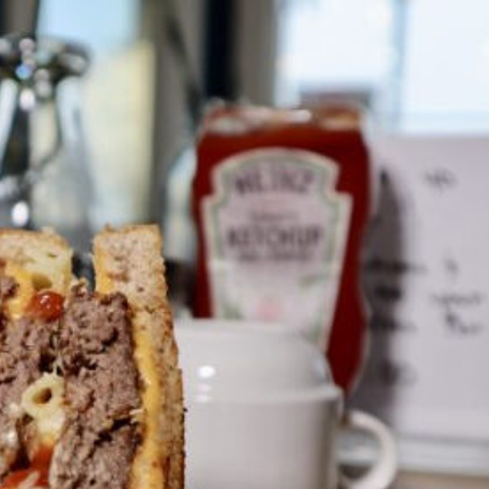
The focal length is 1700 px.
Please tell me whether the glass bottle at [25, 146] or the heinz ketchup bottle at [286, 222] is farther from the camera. the glass bottle
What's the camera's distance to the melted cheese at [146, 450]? 41.5 cm
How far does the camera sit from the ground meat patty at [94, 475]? 41.3 cm
